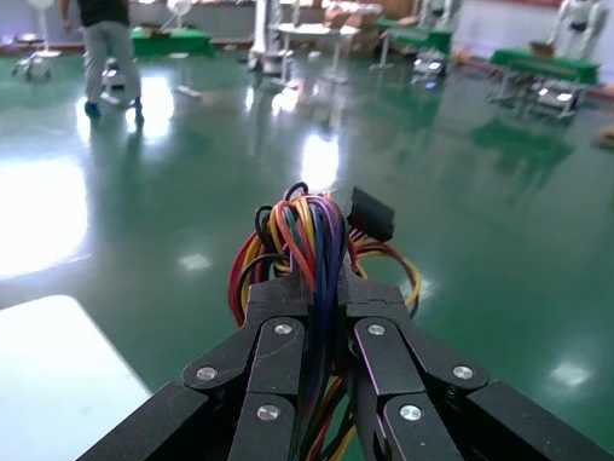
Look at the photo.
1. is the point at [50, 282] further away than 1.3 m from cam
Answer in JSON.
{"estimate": true}
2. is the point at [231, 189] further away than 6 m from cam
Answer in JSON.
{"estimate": false}
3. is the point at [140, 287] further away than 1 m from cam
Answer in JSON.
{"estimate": true}
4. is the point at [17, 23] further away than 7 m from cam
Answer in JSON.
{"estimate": false}
